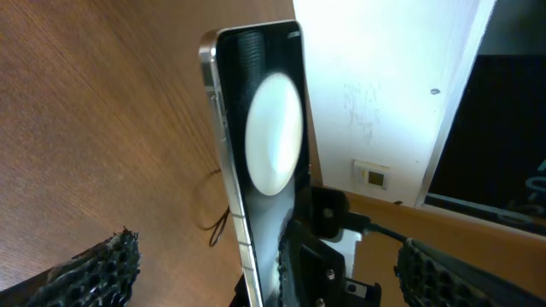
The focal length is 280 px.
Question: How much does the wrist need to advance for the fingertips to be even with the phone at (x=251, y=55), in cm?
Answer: Roughly 4.1 centimetres.

